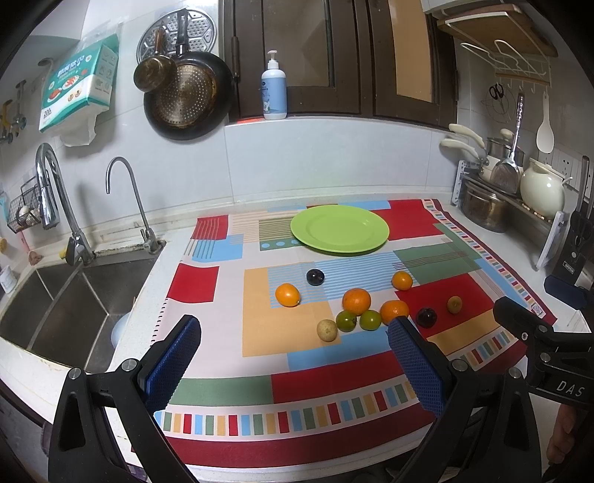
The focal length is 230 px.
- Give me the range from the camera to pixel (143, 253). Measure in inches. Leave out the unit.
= 19.5
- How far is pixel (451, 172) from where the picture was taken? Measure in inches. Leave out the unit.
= 23.9
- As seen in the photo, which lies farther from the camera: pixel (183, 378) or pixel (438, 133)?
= pixel (438, 133)
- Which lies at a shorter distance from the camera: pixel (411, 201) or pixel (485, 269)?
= pixel (485, 269)
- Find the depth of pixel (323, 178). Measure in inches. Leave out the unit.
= 22.8
